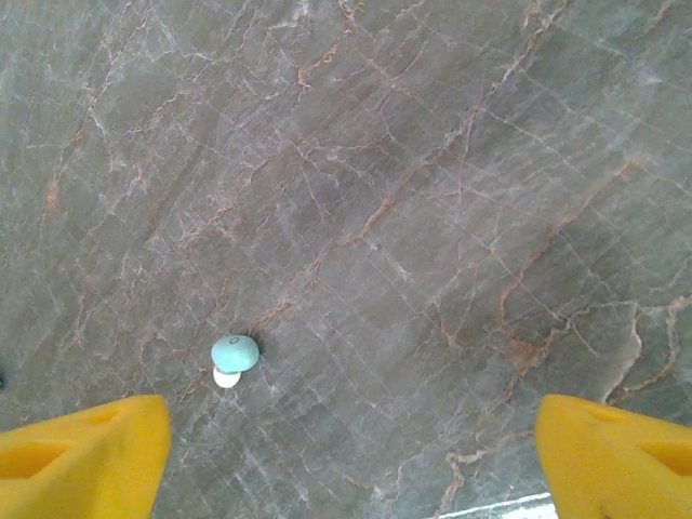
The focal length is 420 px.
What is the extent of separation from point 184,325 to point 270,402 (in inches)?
2.41

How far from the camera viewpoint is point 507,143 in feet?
0.461

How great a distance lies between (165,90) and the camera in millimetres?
217

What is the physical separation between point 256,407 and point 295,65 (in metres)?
0.150

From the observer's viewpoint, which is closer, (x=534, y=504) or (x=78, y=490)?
(x=78, y=490)

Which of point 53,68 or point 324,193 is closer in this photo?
point 324,193

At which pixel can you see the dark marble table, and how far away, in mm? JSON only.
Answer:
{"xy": [433, 162], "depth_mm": 152}

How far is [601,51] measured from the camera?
0.420 ft

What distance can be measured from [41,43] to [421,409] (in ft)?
1.049

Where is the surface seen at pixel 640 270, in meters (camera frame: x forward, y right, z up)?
(0.123, 0.085, -0.004)

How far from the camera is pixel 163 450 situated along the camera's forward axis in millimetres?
92

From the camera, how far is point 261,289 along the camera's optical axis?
188 mm

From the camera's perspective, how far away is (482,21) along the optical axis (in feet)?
0.474

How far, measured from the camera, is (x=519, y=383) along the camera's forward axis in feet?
0.453

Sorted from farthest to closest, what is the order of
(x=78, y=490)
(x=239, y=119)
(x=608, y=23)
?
1. (x=239, y=119)
2. (x=608, y=23)
3. (x=78, y=490)

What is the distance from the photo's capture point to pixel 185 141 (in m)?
0.210

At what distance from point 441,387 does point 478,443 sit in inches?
0.86

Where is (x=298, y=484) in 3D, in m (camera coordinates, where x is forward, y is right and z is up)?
(0.178, -0.022, -0.097)
